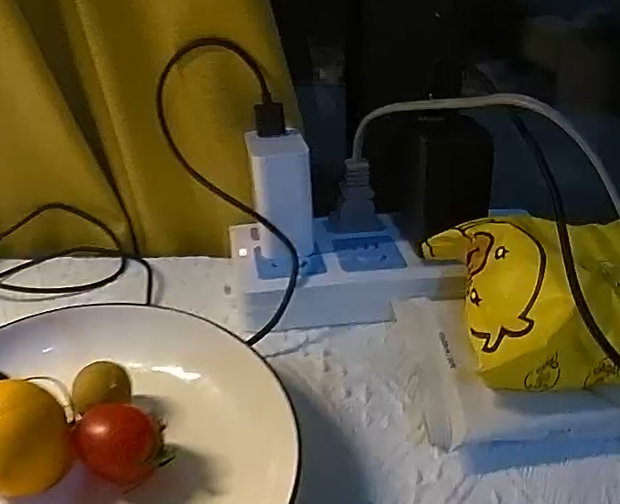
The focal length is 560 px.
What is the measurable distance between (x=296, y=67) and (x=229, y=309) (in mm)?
159

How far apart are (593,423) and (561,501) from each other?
35mm

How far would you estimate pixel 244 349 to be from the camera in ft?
0.72

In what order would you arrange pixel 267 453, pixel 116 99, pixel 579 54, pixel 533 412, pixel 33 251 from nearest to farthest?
pixel 267 453 → pixel 533 412 → pixel 116 99 → pixel 33 251 → pixel 579 54

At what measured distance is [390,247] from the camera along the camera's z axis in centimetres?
29.9

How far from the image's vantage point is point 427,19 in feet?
1.03

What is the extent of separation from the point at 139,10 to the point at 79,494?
0.760ft

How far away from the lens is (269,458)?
0.597 ft

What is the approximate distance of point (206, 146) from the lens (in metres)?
0.30

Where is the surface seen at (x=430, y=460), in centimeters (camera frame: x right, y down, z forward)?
(5.0, 7.8, 20.8)

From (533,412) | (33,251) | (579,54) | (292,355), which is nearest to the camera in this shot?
(533,412)

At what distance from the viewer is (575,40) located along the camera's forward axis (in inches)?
15.02

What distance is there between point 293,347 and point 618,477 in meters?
0.16

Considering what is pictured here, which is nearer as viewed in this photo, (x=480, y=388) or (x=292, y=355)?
(x=480, y=388)

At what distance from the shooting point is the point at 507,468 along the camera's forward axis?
0.20m

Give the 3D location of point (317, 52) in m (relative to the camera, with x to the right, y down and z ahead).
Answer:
(0.010, -0.125, 0.340)

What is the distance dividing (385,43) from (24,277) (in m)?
0.27

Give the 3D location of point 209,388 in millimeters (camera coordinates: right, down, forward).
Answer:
(-40, 55, 219)

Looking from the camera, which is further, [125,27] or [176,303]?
[176,303]

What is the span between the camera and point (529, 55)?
38.5 centimetres

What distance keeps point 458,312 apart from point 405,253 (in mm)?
48

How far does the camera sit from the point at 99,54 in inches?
10.94

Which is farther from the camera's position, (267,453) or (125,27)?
(125,27)
